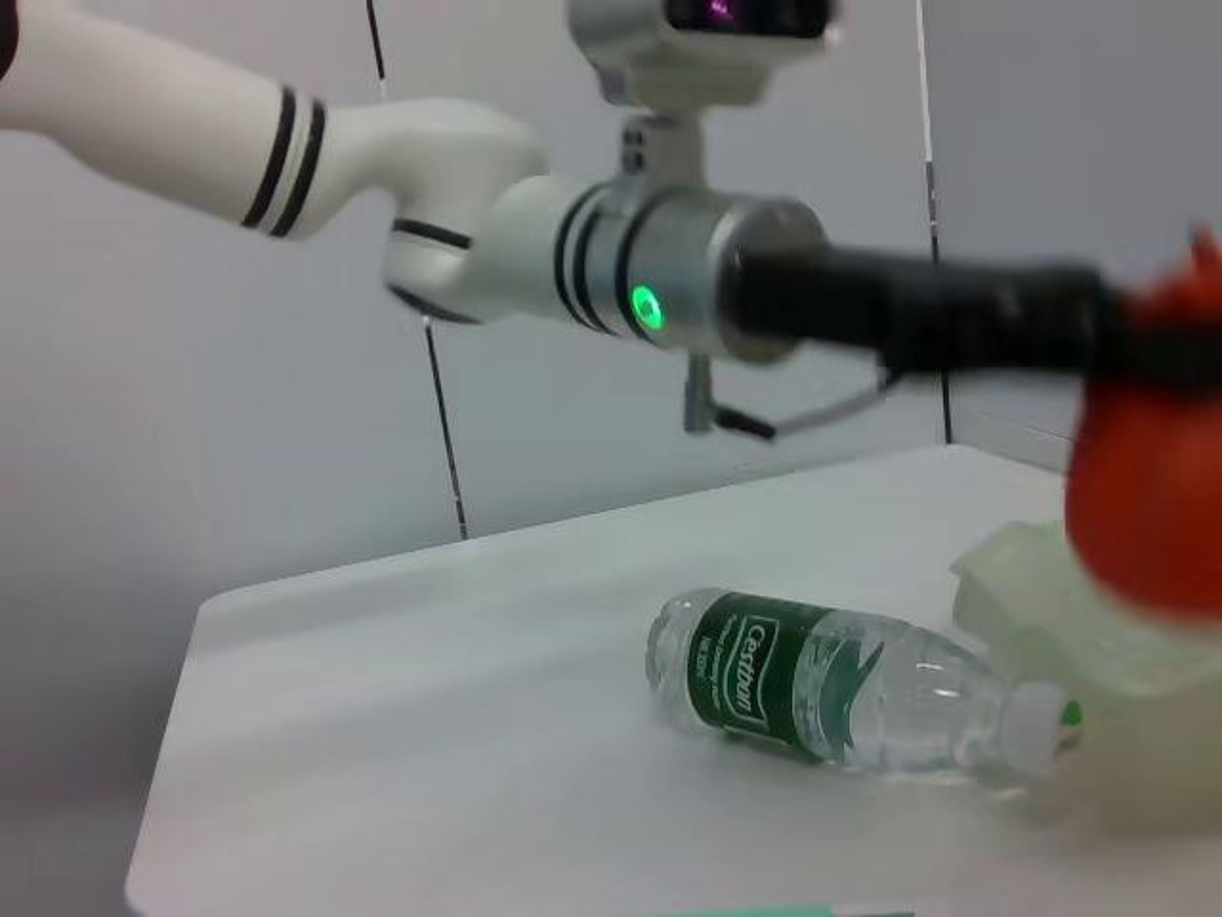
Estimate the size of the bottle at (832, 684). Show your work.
Real size ~ 18.5 cm
Edges: (647, 643), (1072, 738)
Size in pixels = sqrt((1072 - 647)**2 + (738 - 643)**2) = 435 px
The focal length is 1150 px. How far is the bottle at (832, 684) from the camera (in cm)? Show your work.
Distance = focal length * real size / size in pixels = 1150 * 18.5 / 435 = 48.9 cm
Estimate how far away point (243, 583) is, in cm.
88.0
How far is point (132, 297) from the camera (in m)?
0.827
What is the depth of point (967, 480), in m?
0.864
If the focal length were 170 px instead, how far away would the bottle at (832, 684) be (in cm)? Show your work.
Distance = focal length * real size / size in pixels = 170 * 18.5 / 435 = 7.2 cm
